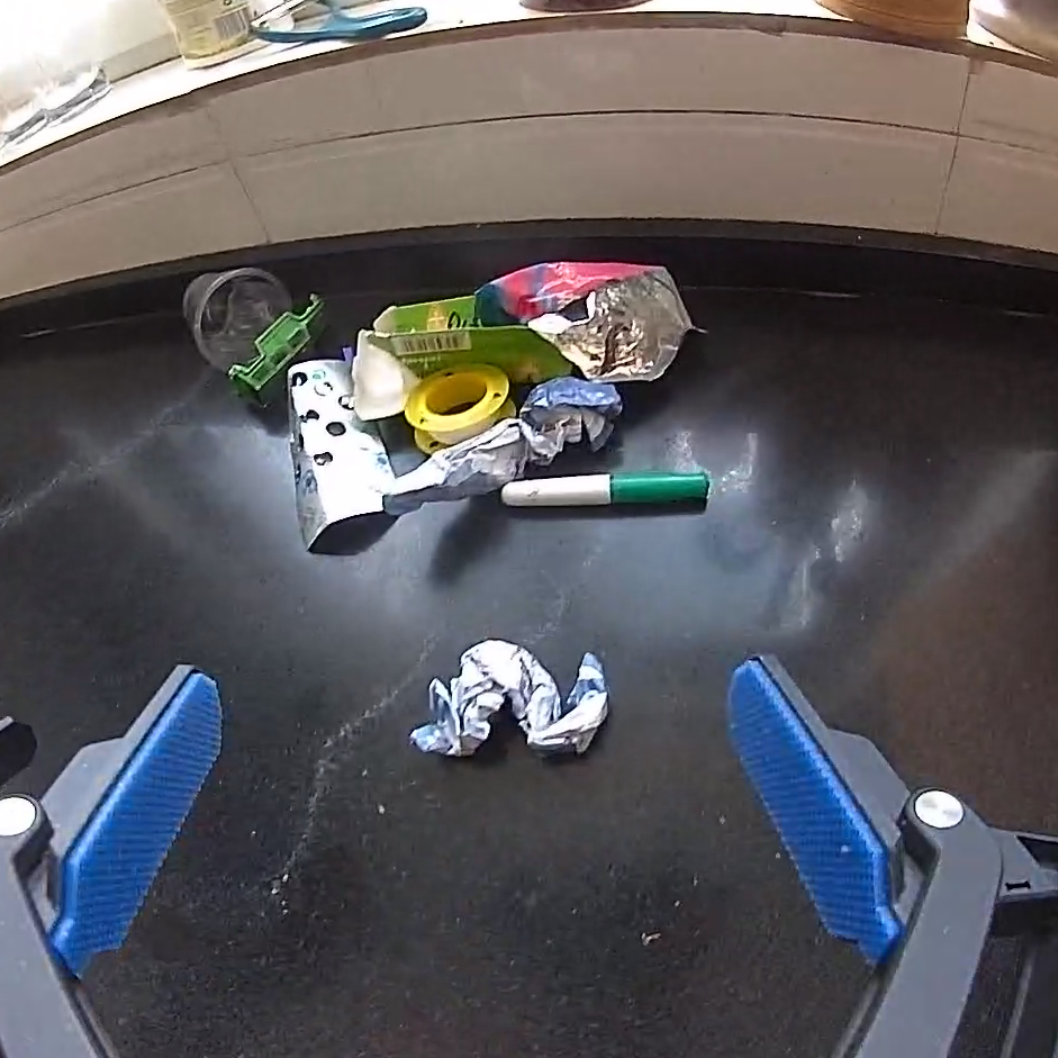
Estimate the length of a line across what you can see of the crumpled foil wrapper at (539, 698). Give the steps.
Actual size ≈ 7.2 cm
Edges: (427, 698), (609, 698)
Size in the image = 609 - 427 = 182 px
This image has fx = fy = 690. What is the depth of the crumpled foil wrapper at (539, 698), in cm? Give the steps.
Distance = focal length * actual size / size in the image = 690 * 7.2 / 182 = 27.3 cm
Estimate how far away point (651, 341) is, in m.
0.347
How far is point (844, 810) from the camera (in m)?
0.073
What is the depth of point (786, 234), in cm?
35.9
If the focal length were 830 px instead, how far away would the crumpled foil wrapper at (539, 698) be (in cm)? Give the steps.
Distance = focal length * actual size / size in the image = 830 * 7.2 / 182 = 32.8 cm
